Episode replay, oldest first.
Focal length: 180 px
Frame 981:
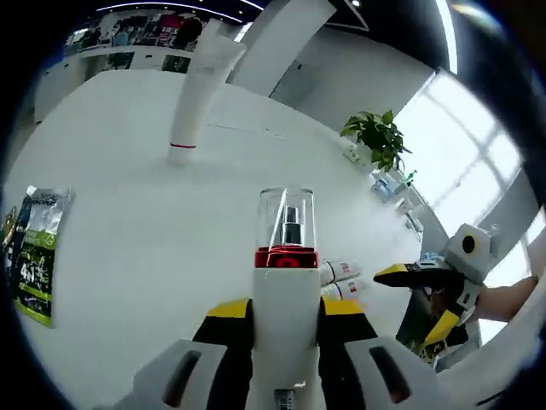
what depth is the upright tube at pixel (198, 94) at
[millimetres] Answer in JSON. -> {"answer_mm": 165}
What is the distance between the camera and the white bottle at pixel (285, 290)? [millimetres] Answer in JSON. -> {"answer_mm": 87}
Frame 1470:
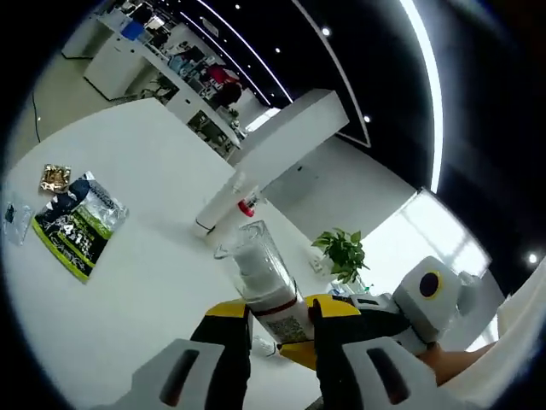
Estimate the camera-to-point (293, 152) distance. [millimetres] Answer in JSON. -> {"answer_mm": 2821}
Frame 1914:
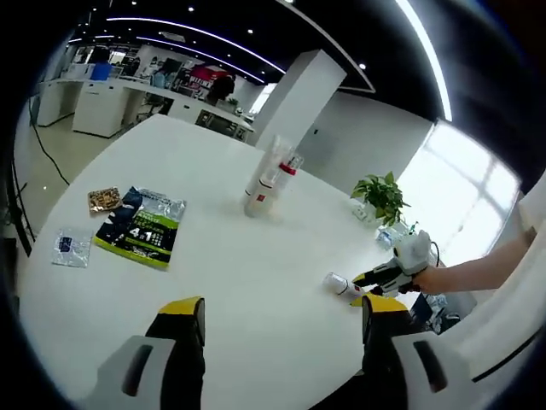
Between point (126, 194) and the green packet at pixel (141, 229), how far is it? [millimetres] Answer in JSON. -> {"answer_mm": 89}
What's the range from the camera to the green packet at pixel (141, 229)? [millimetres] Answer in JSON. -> {"answer_mm": 199}
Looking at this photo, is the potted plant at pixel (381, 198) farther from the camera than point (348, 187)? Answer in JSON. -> {"answer": false}
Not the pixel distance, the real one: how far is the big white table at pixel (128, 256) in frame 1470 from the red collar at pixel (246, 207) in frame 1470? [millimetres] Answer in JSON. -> {"answer_mm": 247}
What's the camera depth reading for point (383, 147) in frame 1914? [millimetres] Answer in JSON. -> {"answer_mm": 2380}
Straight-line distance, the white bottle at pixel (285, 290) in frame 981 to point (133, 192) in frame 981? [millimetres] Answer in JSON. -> {"answer_mm": 202}
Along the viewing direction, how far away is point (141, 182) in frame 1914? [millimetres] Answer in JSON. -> {"answer_mm": 269}
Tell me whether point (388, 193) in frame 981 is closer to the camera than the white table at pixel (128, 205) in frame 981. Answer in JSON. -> {"answer": false}
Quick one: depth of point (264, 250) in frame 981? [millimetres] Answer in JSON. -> {"answer_mm": 100}
